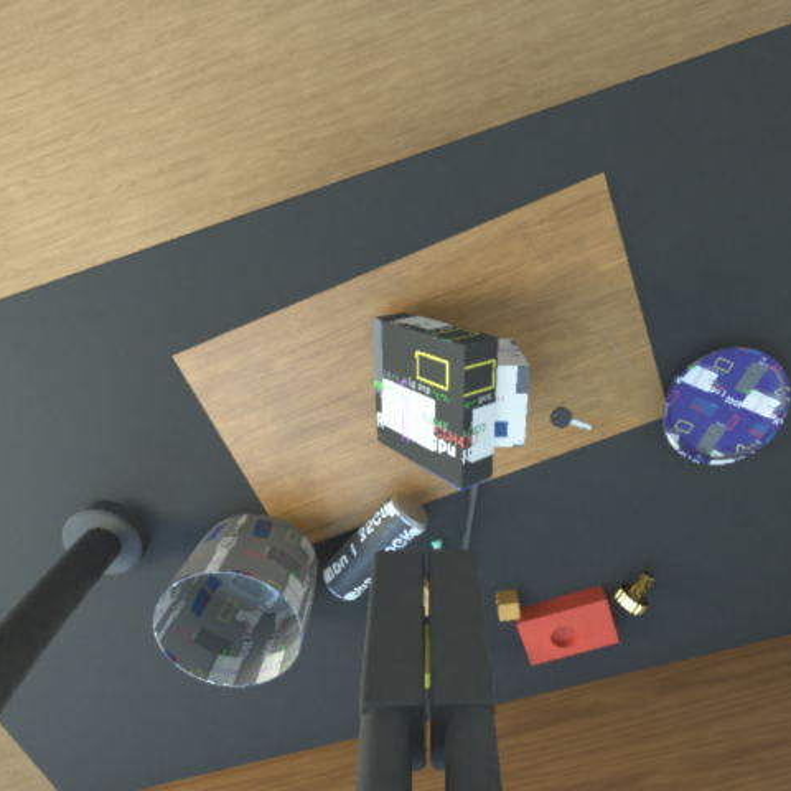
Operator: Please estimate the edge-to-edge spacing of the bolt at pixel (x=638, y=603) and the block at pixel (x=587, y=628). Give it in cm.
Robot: about 1.2 cm
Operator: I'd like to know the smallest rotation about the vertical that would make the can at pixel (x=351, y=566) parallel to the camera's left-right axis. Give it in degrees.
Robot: about 51 deg
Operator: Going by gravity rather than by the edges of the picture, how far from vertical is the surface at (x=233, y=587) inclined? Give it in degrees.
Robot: about 90 deg
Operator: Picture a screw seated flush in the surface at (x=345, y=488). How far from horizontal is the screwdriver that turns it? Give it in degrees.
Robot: about 90 deg
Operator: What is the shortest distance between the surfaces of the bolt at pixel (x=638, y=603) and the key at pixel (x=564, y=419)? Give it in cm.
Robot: about 20.1 cm
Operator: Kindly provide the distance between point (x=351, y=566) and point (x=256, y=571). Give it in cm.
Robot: about 10.5 cm
